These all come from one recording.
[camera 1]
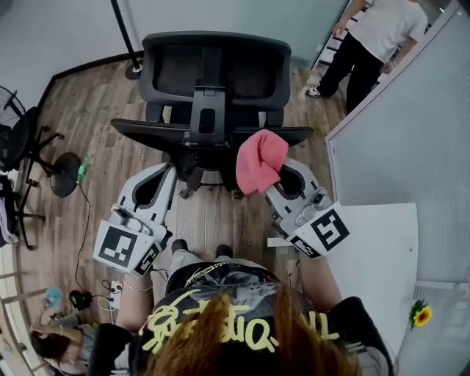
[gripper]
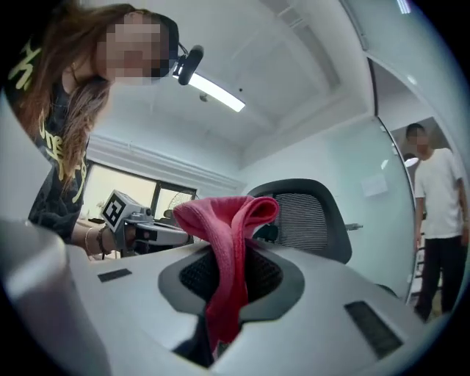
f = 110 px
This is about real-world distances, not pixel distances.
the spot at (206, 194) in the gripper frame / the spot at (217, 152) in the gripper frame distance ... 1.2 m
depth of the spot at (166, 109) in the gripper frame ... 2.1 m
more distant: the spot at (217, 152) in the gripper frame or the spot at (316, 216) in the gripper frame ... The spot at (217, 152) in the gripper frame
